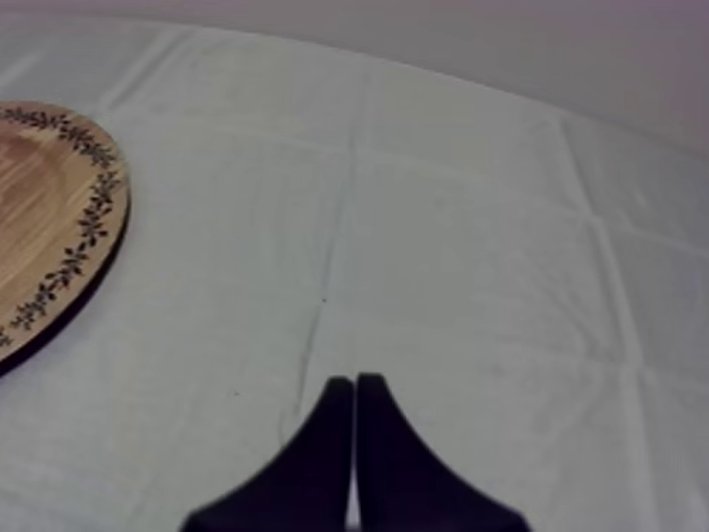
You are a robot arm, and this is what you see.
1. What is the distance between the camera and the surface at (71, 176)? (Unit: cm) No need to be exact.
It's roughly 37 cm from the lens.
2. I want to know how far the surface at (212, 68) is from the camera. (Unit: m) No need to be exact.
0.52 m from the camera.
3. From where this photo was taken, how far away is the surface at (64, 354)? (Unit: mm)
About 277 mm from the camera.
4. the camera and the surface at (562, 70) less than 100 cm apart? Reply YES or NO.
YES
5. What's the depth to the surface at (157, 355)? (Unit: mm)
It's roughly 292 mm from the lens.
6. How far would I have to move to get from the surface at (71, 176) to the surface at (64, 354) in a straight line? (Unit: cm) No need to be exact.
It's about 15 cm.
